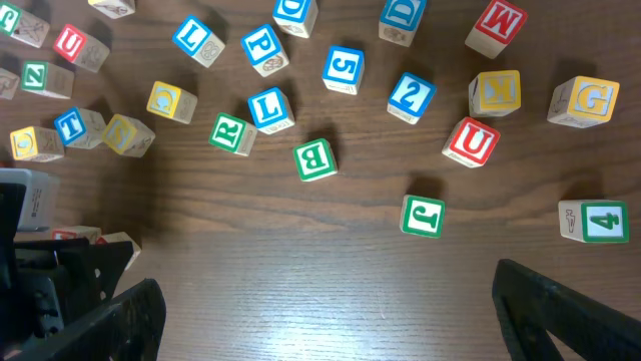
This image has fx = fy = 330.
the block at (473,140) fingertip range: 21 centimeters
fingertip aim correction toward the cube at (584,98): right: 20 centimeters, then up: 2 centimeters
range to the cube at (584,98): 24 centimeters
